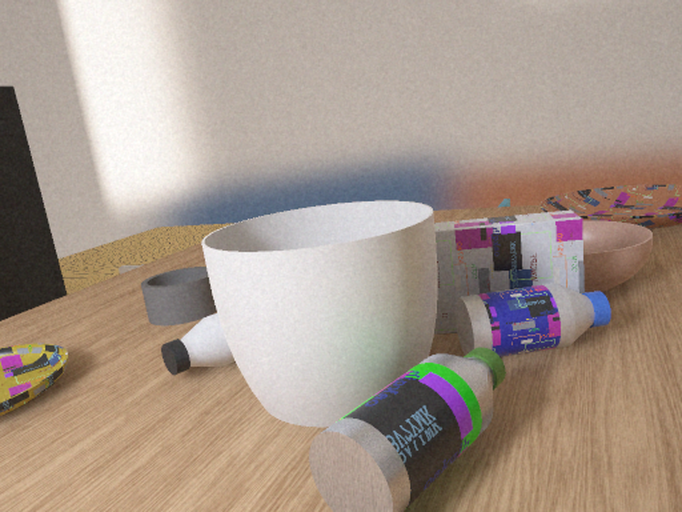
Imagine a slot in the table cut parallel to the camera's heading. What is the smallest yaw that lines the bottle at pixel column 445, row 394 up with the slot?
About 44°
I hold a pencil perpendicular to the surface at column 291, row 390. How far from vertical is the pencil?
About 74°
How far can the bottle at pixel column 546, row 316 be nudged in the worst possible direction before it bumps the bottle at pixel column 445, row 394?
About 4.3 cm
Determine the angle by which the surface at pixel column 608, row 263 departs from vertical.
About 10°
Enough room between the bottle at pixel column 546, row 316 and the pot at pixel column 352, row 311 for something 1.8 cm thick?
Yes
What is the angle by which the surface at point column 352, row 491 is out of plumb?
About 0°
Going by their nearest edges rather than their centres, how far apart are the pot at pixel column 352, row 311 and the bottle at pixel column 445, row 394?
About 1.4 cm
